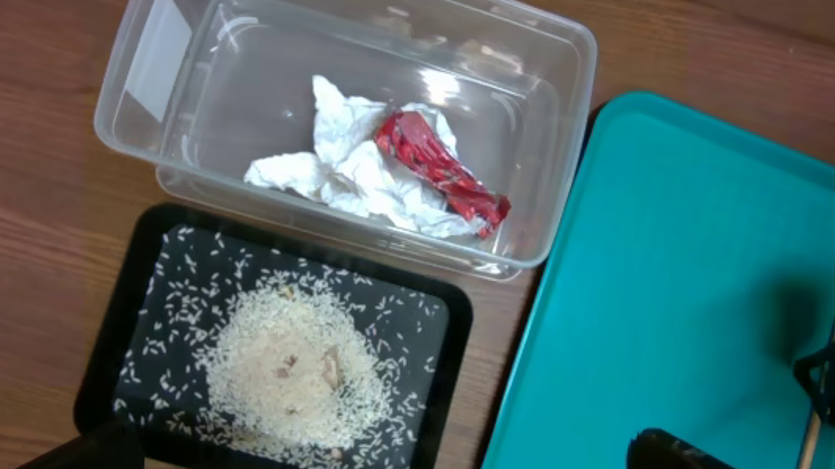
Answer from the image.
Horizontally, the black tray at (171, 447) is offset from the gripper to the left.
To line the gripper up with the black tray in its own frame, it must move 23.6 cm down.
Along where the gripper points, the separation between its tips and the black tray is 23.1 cm.
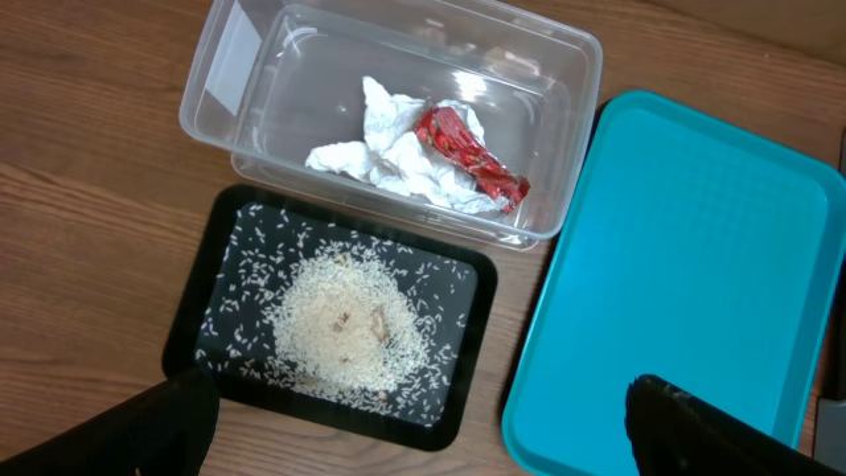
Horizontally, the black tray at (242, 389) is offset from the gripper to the left.
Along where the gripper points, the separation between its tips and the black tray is 23.2 cm.
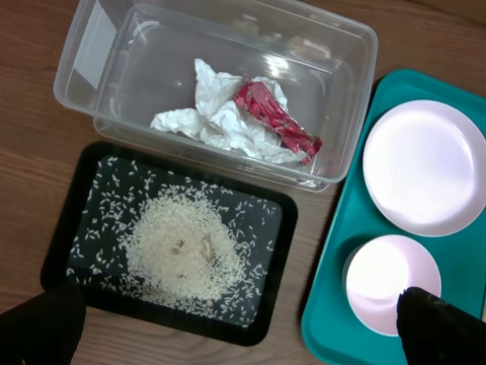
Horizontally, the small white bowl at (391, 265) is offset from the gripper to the right.
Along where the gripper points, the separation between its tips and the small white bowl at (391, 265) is 28.1 cm.
